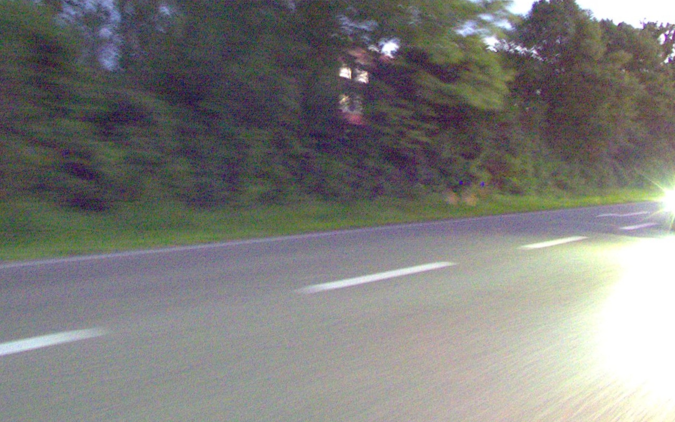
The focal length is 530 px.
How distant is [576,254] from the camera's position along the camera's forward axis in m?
10.2

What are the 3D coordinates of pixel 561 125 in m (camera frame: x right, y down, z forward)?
(14.50, -5.51, 36.57)

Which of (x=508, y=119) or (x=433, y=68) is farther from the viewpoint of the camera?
(x=508, y=119)

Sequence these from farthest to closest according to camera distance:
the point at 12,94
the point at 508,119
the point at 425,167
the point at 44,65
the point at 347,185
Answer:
the point at 508,119
the point at 425,167
the point at 347,185
the point at 44,65
the point at 12,94

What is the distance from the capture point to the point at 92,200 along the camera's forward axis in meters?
12.1

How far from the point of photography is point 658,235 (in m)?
13.8

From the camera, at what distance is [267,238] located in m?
10.8

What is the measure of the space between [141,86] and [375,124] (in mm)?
9365

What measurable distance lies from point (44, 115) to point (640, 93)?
3872 centimetres

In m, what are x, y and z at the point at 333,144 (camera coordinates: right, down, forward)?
(-0.18, -2.47, 20.53)

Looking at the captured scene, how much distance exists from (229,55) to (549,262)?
11.5m

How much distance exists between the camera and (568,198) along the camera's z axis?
2900 cm

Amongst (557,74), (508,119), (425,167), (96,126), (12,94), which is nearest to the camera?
(12,94)

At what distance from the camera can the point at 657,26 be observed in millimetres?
54509

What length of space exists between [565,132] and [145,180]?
30.4 m

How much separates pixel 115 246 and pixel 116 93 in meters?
6.49

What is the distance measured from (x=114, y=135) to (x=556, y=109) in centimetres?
3153

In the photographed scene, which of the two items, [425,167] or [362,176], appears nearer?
[362,176]

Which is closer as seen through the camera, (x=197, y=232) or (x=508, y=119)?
(x=197, y=232)

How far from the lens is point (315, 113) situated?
65.5 ft

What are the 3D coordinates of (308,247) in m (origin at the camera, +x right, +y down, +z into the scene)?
(-0.55, 0.64, 9.82)

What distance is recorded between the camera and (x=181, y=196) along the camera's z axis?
14413mm

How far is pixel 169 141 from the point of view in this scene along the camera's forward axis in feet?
46.4
